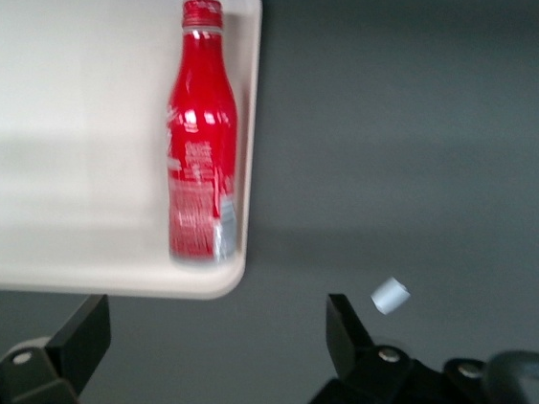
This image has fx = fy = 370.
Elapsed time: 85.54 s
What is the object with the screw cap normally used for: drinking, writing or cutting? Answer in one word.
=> Drinking
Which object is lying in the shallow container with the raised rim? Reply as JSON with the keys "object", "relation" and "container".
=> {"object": "red bottle", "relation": "in", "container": "white tray"}
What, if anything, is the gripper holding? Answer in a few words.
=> Nothing, it's empty
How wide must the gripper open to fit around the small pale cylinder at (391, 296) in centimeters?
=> The estimated width of the small pale cylinder at (391, 296) is 3.1 cm.
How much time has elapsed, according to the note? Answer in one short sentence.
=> The elapsed time is 85.54 s.
